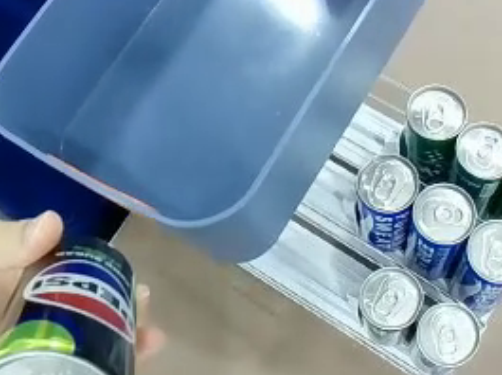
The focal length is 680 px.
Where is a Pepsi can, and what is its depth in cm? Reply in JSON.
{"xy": [385, 178], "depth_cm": 53.7}
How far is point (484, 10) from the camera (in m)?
0.68
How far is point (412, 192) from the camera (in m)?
0.53
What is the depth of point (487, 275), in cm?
49.9
